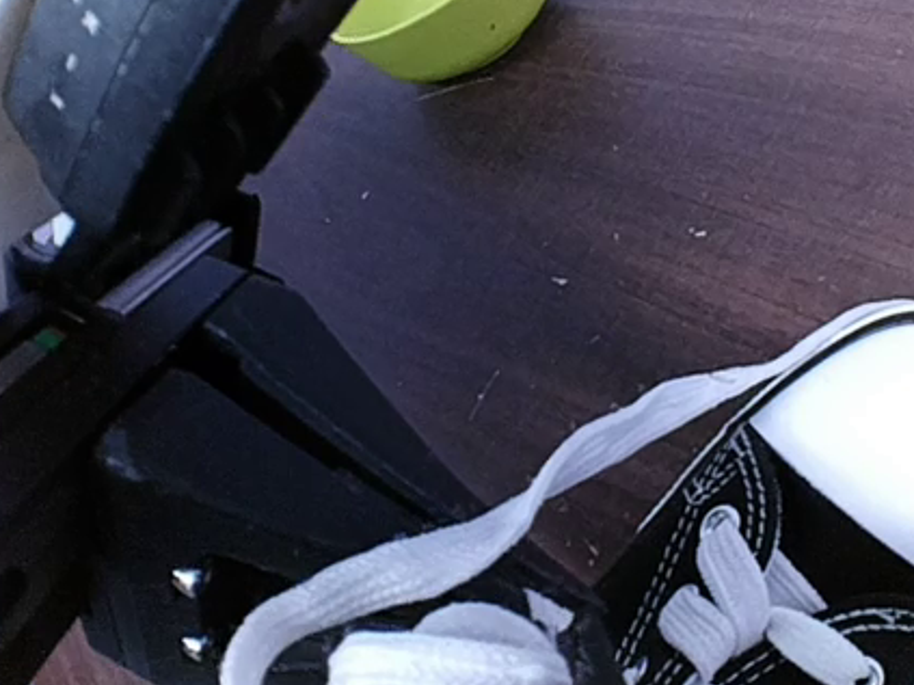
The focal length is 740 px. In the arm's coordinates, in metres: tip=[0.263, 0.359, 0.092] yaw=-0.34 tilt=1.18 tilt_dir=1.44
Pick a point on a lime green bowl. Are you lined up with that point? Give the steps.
Lime green bowl: at (450, 35)
Going straight down, the gripper lands at: (552, 641)
Error right in the image ≈ -0.060 m
Error up in the image ≈ 0.238 m
Image right, in the arm's axes = (cos(yaw), sin(yaw)) = (cos(-0.34), sin(-0.34)) = (0.943, -0.333)
Image up, in the arm's axes = (-sin(yaw), cos(yaw)) = (0.333, 0.943)
Move = error right × image right + error up × image up = -0.060 × (0.943, -0.333) + 0.238 × (0.333, 0.943) = (0.023, 0.244) m
Target = tip + move = (0.263, 0.359) + (0.023, 0.244) = (0.286, 0.603) m
Length of the move = √(0.023² + 0.244²) = 0.245 m
Lined up (within 0.02 m)? 0.245 ≥ 0.02, so no
